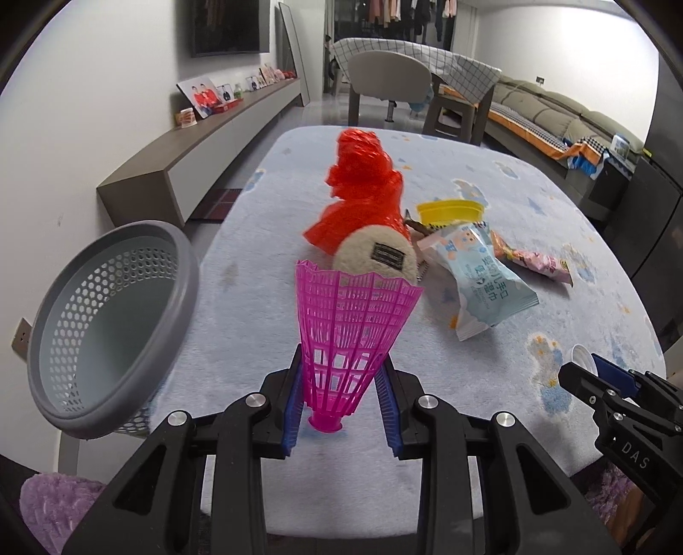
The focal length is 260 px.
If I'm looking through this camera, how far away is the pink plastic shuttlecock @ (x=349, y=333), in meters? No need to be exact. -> About 0.08 meters from the camera.
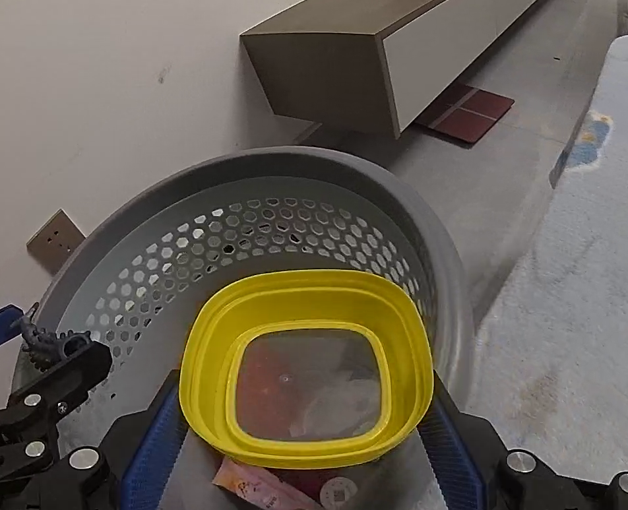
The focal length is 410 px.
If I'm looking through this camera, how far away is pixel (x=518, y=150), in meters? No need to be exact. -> About 0.86 meters from the camera.
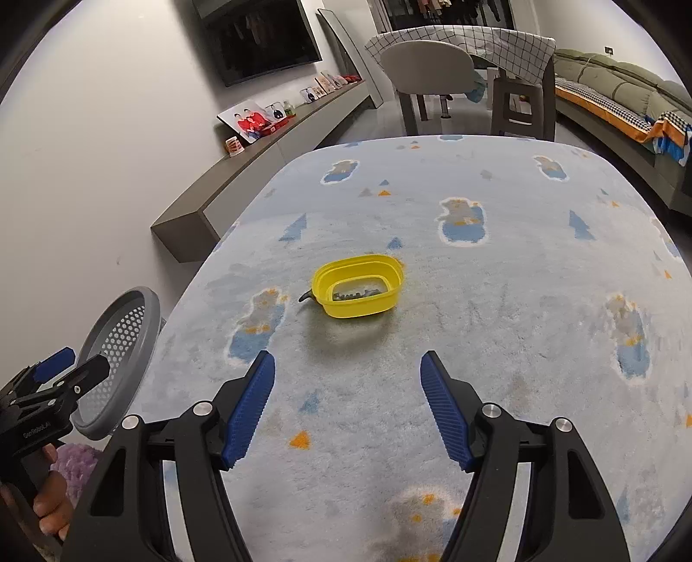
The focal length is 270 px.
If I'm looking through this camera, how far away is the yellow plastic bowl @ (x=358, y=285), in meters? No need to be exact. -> About 0.24 meters from the camera.
